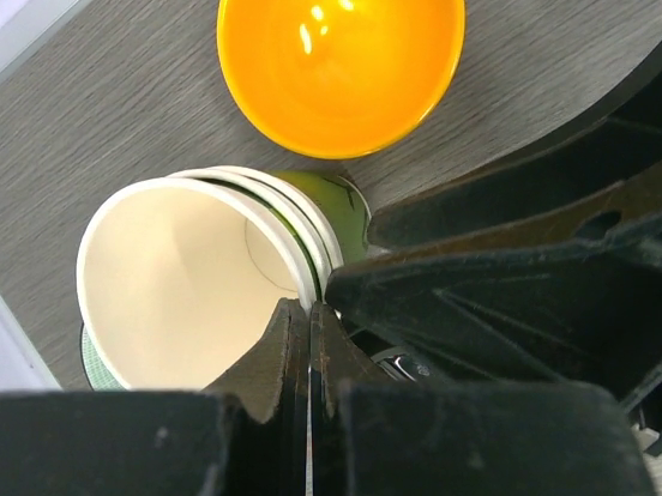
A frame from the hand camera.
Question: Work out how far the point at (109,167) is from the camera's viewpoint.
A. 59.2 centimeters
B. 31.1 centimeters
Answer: B

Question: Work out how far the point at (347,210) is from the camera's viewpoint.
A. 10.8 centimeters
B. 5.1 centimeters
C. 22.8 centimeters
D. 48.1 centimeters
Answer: C

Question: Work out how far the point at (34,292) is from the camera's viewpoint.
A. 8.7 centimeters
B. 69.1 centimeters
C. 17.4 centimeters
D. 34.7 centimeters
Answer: D

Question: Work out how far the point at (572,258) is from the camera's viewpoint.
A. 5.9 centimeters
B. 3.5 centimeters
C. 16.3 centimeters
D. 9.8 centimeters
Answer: D

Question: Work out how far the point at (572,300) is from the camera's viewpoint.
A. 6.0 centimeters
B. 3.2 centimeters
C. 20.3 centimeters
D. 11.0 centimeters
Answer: D

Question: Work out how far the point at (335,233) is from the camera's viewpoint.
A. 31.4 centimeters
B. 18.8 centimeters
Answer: B

